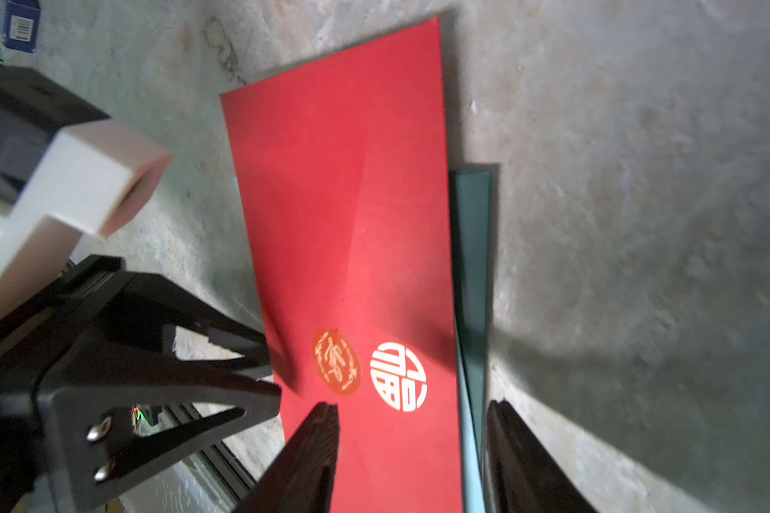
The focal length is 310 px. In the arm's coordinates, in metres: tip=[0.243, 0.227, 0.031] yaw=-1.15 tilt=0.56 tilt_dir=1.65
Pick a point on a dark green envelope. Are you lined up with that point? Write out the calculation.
Dark green envelope: pixel (472, 255)
Going straight down, the gripper lands at: (441, 370)
Gap right in the image ≈ 0.008 m
Gap up in the image ≈ 0.042 m
Image right, in the arm's axes = (cos(yaw), sin(yaw)) = (cos(-1.15), sin(-1.15)) = (0.408, -0.913)
Image up, in the arm's axes = (-sin(yaw), cos(yaw)) = (0.913, 0.408)
Move = gap right × image right + gap up × image up = 0.008 × (0.408, -0.913) + 0.042 × (0.913, 0.408) = (0.042, 0.010) m
New position = tip + move = (0.243, 0.227) + (0.042, 0.010) = (0.285, 0.237) m
Length of the move = √(0.042² + 0.010²) = 0.043 m
Lined up (within 0.02 m)? 0.043 ≥ 0.02, so no
